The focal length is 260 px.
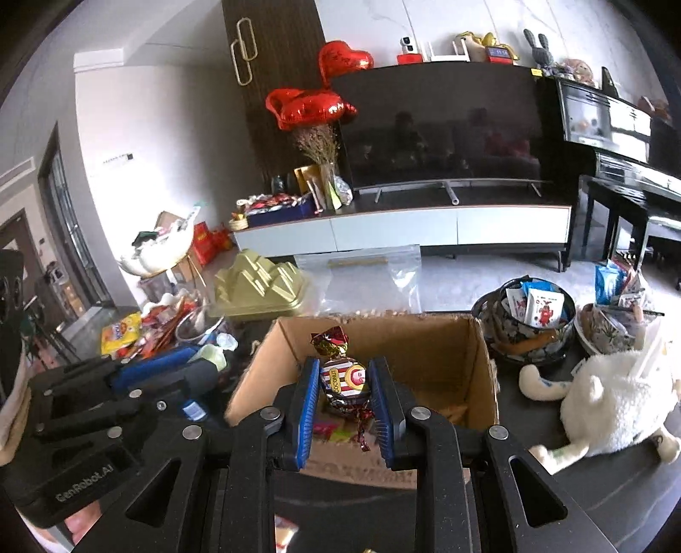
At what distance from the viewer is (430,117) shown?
3.702 ft

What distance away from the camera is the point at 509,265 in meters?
1.26

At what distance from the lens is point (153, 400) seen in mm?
85

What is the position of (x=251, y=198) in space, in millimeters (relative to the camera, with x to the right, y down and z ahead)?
(-593, -603, 1525)

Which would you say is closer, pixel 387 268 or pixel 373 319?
pixel 373 319

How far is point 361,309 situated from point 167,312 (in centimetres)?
43.1

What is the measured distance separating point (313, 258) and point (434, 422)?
0.37 meters

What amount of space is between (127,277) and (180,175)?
3.769ft

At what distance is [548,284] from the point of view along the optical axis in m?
0.35

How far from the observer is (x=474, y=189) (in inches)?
50.13

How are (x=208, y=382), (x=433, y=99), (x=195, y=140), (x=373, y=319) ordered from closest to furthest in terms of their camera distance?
(x=208, y=382), (x=373, y=319), (x=433, y=99), (x=195, y=140)

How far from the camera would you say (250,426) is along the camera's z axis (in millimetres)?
70

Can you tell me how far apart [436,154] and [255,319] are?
1.33 meters

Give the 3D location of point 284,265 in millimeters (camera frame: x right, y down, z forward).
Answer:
(-107, -49, 460)

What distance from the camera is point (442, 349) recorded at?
283 millimetres

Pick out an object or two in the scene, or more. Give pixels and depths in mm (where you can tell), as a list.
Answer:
- plush toy (612,403)
- coconut candy (344,383): 113 mm
- box (480,362): 223 mm

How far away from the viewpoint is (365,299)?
42.7 centimetres
